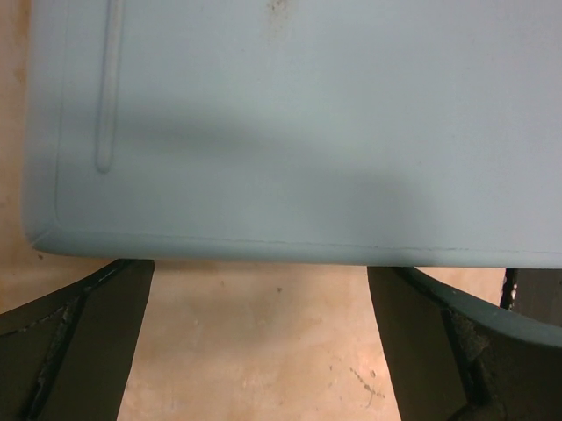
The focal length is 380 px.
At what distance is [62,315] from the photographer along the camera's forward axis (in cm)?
8.2

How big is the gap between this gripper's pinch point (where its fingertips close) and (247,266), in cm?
2.4

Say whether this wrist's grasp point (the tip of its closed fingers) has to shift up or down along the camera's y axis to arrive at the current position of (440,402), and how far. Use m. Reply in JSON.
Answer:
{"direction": "down", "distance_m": 0.026}

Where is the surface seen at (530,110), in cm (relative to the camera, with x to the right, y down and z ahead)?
(7.9, -3.2, 12.4)

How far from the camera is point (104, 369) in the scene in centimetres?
10.2

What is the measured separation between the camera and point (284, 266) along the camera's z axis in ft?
0.593

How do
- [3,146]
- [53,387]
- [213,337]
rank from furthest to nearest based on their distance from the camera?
[213,337] → [3,146] → [53,387]

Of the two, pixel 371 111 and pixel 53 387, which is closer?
pixel 53 387

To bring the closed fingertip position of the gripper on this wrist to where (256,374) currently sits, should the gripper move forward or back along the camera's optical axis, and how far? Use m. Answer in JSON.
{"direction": "forward", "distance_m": 0.030}

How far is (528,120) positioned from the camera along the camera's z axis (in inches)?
4.87

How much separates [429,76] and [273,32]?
0.048 m

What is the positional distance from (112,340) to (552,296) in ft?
0.918

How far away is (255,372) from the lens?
0.585 ft

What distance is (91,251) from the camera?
94 millimetres

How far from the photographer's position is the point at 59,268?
0.453ft

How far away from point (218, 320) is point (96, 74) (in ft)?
0.377

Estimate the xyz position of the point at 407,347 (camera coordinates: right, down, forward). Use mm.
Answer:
(36, 39, 111)

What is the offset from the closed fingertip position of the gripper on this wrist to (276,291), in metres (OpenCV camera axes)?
(0.007, 0.019, 0.030)

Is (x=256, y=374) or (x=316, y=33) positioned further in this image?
(x=256, y=374)

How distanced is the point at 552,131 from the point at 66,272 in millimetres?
177

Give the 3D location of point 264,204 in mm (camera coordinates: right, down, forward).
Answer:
(-5, -2, 103)

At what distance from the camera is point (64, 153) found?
9.0cm

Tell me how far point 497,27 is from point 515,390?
0.105 meters

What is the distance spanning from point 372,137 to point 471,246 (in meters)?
0.047

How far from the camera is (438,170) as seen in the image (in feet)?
0.377

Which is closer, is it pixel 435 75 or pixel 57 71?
pixel 57 71

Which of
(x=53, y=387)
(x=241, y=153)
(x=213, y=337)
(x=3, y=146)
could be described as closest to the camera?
(x=53, y=387)
